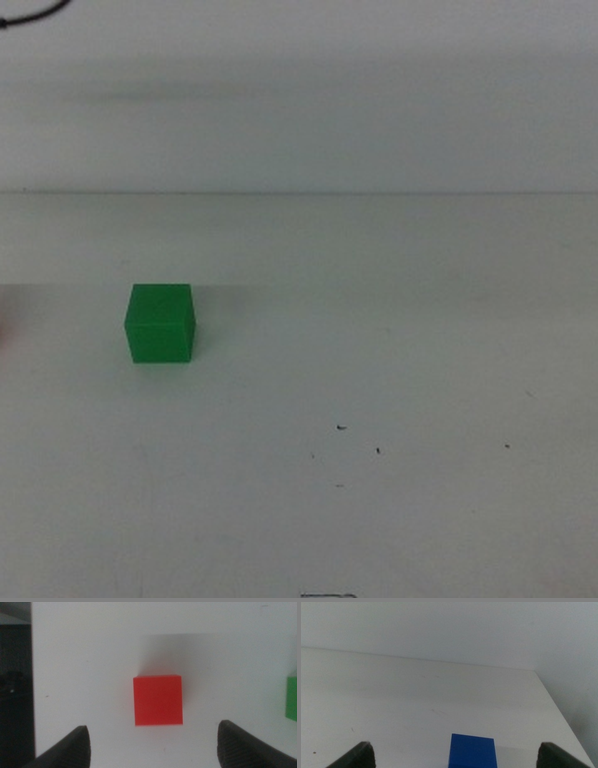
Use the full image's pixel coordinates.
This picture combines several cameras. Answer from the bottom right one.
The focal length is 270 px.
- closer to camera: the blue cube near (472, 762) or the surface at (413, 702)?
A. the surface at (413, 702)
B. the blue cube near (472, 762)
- B. the blue cube near (472, 762)
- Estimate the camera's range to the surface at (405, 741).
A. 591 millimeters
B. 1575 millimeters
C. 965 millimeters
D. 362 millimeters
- D. 362 millimeters
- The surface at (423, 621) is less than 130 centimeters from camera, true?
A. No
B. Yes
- B. Yes
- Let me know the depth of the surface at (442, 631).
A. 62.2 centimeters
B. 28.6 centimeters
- A. 62.2 centimeters
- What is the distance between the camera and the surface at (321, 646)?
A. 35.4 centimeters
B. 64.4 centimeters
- B. 64.4 centimeters
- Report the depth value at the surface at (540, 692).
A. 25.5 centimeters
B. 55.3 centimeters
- B. 55.3 centimeters
